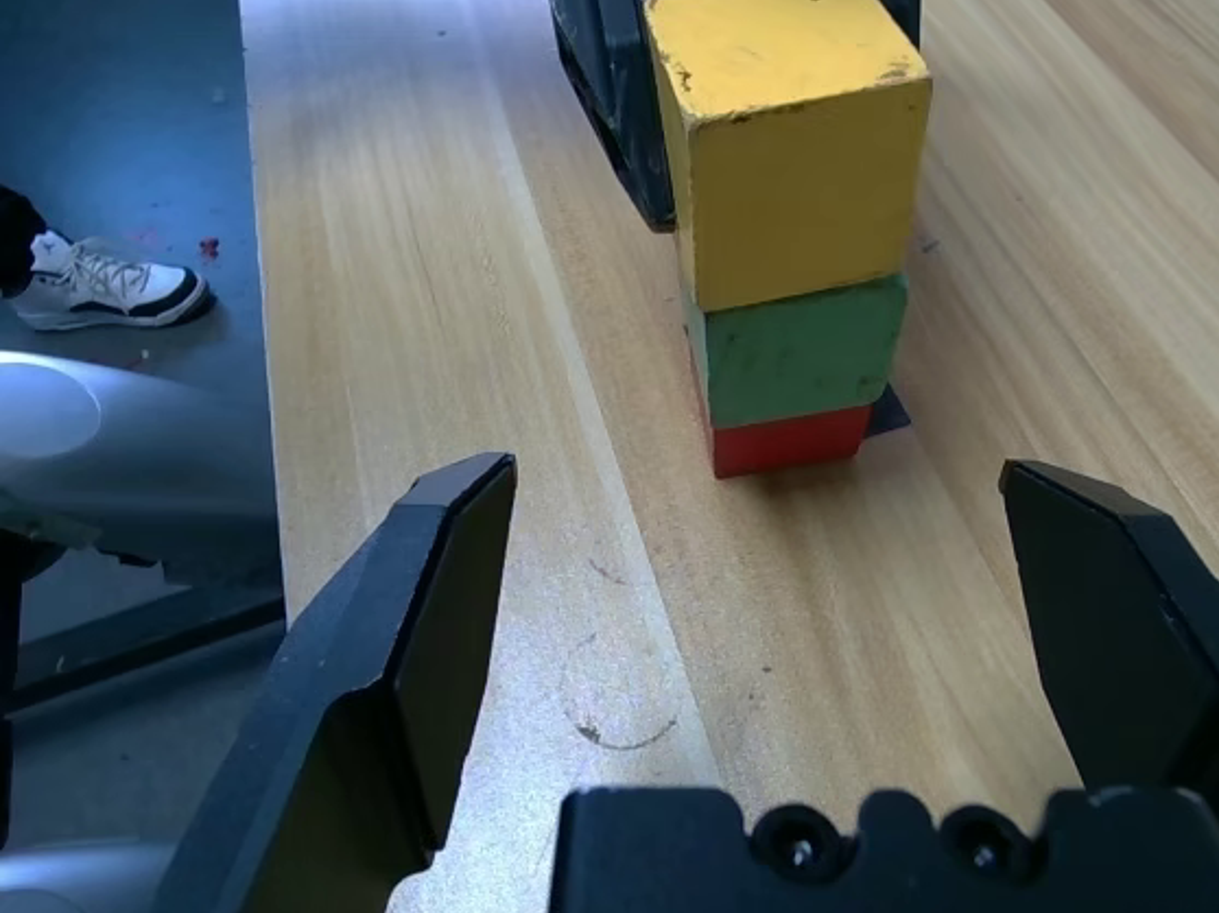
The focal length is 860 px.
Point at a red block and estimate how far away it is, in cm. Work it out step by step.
Position in the image: (787, 444)
Edge pixels: (713, 454), (864, 431)
Apparent span = sqrt((864 - 713)**2 + (454 - 431)**2) = 153 px
Real span ~ 3.9 cm
Depth = focal length * real span / apparent span = 860 * 3.9 / 153 = 21.9 cm
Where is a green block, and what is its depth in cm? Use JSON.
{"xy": [798, 350], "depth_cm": 17.4}
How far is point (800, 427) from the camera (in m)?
0.214
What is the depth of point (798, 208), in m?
0.141
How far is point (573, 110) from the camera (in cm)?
31.5
